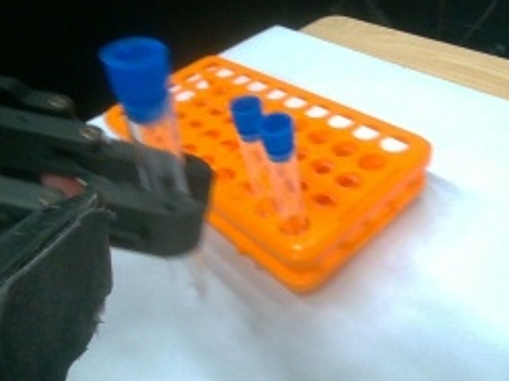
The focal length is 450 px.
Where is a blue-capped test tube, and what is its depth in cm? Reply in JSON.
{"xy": [134, 58], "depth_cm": 12.3}
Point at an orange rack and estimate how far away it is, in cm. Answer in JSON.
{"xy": [361, 157], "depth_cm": 28.0}
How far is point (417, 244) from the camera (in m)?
0.28
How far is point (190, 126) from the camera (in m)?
0.34
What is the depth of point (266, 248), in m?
0.26
